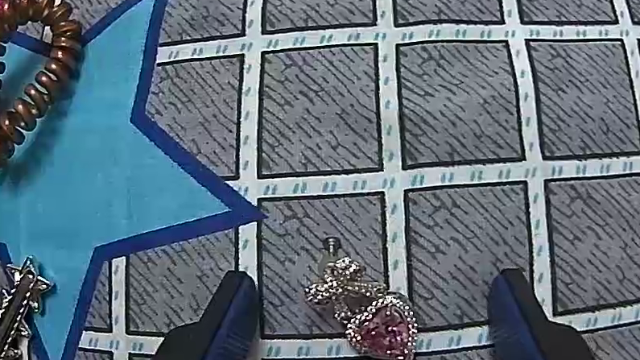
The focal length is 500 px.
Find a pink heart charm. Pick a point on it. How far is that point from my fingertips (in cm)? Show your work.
Where the fingertips would meet: at (374, 294), depth ≈ 12.9 cm
Pink heart charm: at (381, 333), depth ≈ 12.0 cm
Forward = object depth - fingertip depth = 12.0 - 12.9 = -0.9 cm
Right of the fingertips ≈ 0.2 cm
Down from the fingertips ≈ 0.8 cm
Total distance = sqrt(forward^2 + right^2 + down^2) = sqrt((-0.9)^2 + 0.2^2 + 0.8^2) = 1.2 cm
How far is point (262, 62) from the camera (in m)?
0.138
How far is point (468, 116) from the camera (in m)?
0.134
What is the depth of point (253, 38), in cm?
14.0
